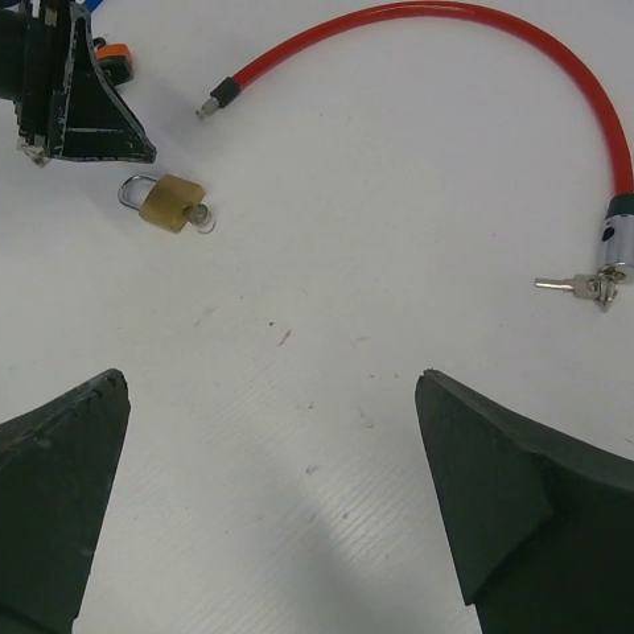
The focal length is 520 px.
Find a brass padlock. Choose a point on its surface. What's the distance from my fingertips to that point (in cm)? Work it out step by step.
Where the fingertips would meet: pixel (272, 381), depth ≈ 14.9 cm
Brass padlock: pixel (172, 205), depth ≈ 44.1 cm
Ahead = object depth - fingertip depth = 44.1 - 14.9 = 29.2 cm
Right of the fingertips ≈ -8.9 cm
Down from the fingertips ≈ -11.6 cm
Total distance = √(ahead² + right² + down²) = √(29.2² + (-8.9)² + (-11.6)²) = 32.7 cm
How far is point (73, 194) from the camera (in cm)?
49.9
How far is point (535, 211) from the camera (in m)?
0.381
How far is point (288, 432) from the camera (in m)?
0.354
